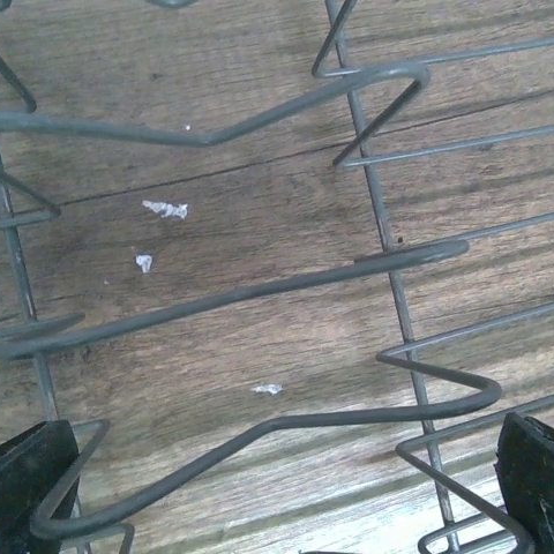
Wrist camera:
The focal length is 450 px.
| lateral correction for the dish rack located at (37, 339) | Left |
| the dish rack located at (37, 339) along-axis distance ahead of gripper | 2.0 inches |
